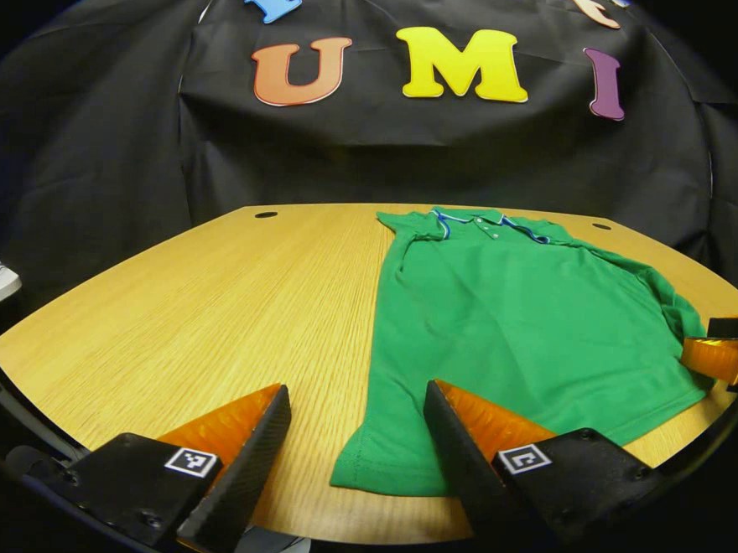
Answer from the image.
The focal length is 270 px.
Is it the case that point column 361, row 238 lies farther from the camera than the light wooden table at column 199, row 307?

yes

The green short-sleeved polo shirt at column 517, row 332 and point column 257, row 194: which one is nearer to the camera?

the green short-sleeved polo shirt at column 517, row 332

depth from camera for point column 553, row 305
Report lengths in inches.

8 in

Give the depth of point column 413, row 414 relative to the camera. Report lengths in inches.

5 in

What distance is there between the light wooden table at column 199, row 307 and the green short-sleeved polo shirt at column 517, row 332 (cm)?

29 cm

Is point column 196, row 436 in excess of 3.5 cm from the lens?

yes

